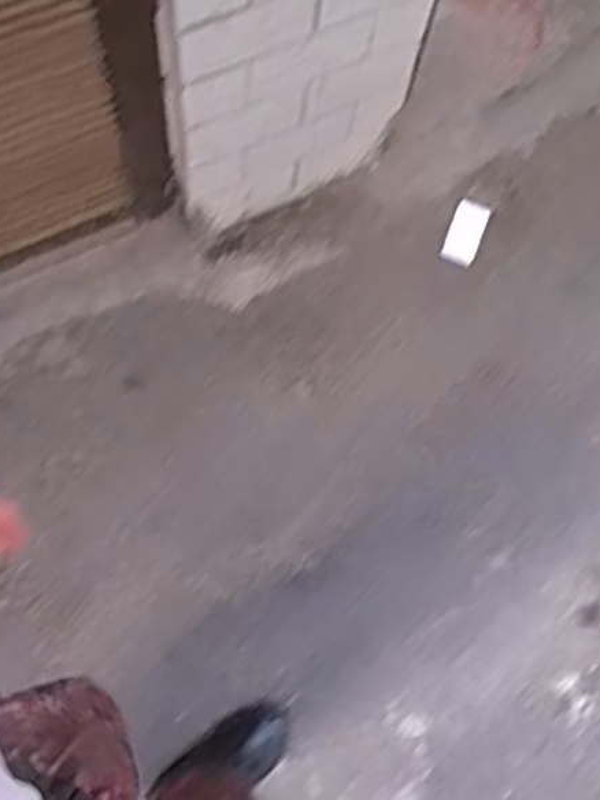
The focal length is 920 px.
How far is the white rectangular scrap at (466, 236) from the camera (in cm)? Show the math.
Edges: (477, 202), (454, 263)
True span: about 12.1 cm
Span in the image = sqrt((477 - 454)^2 + (263 - 202)^2) = 65 px
Depth = focal length * true span / span in the image = 920 * 12.1 / 65 = 171.3 cm
